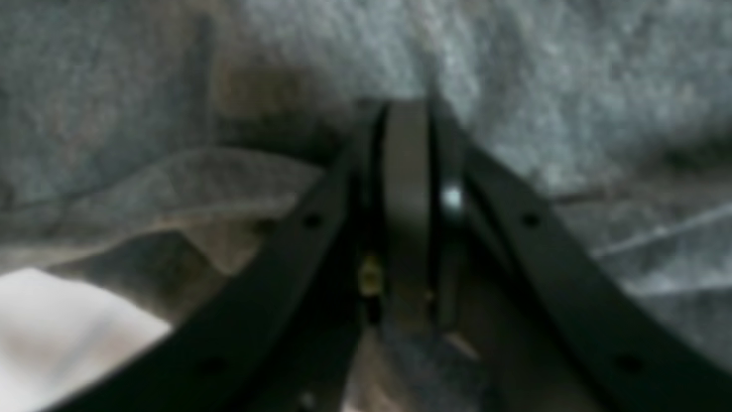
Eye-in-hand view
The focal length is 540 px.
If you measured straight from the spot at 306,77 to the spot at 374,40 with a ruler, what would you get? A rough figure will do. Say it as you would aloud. seventeen millimetres
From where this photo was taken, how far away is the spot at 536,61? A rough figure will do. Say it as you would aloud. one hundred thirteen millimetres
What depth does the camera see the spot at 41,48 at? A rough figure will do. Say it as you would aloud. one hundred forty-six millimetres
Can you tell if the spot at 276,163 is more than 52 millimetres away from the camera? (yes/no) yes
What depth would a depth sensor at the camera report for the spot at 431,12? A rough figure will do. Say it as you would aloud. one hundred nineteen millimetres
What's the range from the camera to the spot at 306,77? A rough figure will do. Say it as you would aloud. one hundred twenty-three millimetres
